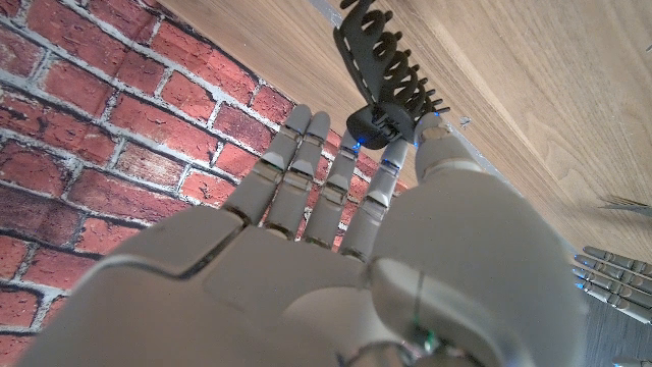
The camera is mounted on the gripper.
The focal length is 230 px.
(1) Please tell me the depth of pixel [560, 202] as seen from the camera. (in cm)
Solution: Roughly 40.1cm.
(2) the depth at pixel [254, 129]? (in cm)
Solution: Roughly 51.0cm.
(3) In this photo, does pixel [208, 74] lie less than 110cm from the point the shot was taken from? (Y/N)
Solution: Y
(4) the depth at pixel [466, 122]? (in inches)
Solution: The depth is 12.8in.
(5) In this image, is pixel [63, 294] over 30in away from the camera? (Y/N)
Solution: N
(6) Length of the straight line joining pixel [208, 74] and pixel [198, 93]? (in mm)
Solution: Looks like 39mm.
